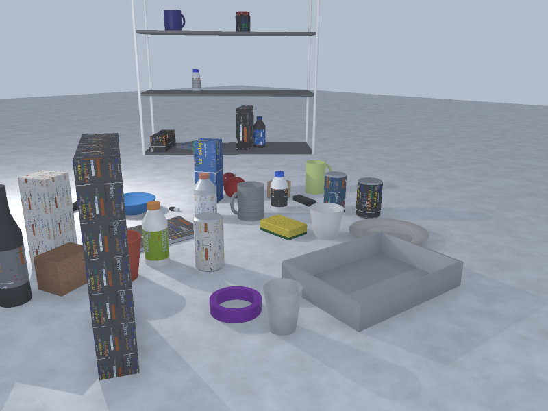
[request] is the bottle at x=155, y=235 closer than 80 centimetres to the camera
[reply] no
[request] Find the distance between the cup at x=326, y=221 and the bottle at x=155, y=235.
[reply] 43 centimetres
[request] Tell me the distance from the viewpoint to the spot at x=449, y=344.
[reply] 81 centimetres
